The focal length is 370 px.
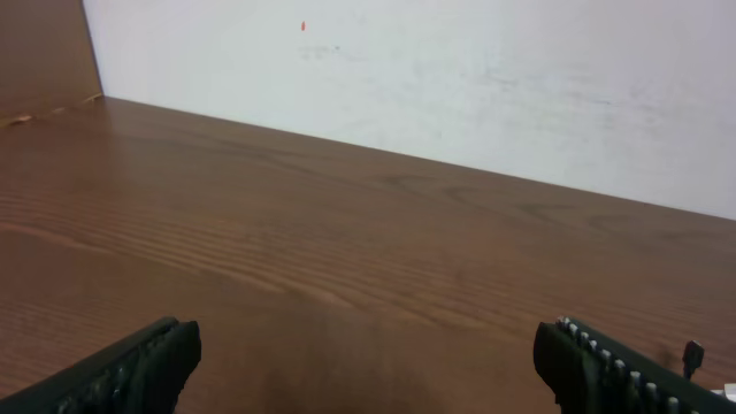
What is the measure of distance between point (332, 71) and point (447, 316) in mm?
409

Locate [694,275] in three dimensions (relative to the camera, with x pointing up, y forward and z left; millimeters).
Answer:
(-81, 440, -385)

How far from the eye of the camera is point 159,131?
55.7 centimetres

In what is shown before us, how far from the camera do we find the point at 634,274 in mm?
424

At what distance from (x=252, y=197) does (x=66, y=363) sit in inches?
9.37

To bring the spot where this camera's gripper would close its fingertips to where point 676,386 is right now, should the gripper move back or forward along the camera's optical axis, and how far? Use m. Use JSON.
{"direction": "back", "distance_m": 0.033}

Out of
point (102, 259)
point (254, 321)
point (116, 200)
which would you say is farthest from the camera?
point (116, 200)

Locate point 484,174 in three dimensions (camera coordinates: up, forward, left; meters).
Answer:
(0.054, 0.599, -0.183)

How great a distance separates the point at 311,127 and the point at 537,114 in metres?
0.355

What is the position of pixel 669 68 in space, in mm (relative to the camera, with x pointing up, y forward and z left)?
(189, 502, -407)

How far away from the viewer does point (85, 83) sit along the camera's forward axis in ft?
1.996

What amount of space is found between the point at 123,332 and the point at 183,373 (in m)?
0.221

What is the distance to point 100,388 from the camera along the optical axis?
0.217 feet

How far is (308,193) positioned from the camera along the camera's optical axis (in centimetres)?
46.9

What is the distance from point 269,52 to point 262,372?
0.475 m

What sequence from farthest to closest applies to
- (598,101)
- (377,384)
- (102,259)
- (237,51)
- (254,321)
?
(237,51) → (598,101) → (102,259) → (254,321) → (377,384)

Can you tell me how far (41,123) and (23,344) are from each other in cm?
41.5

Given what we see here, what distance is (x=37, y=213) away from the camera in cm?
36.4

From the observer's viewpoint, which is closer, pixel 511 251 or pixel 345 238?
pixel 345 238

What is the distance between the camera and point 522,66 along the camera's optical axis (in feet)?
1.733

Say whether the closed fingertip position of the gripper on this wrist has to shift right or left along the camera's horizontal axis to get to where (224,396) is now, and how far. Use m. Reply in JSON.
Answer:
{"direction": "left", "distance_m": 0.094}

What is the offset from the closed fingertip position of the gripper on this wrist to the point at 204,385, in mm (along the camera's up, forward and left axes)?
(-85, 151, 110)

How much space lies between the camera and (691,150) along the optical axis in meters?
0.552

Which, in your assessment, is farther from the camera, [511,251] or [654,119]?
[654,119]

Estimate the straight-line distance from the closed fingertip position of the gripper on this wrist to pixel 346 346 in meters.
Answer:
0.207

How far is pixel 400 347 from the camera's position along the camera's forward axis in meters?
0.294

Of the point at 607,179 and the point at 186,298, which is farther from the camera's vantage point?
the point at 607,179
